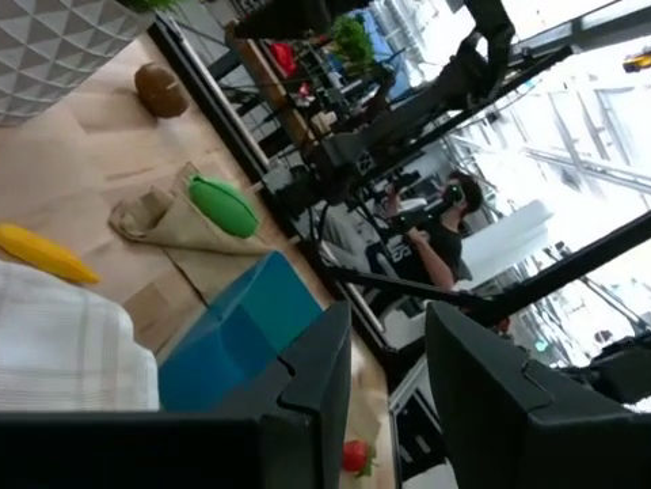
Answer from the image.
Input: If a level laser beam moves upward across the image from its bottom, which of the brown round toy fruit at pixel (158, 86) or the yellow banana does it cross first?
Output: the yellow banana
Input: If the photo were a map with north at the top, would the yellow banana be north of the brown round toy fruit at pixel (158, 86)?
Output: no
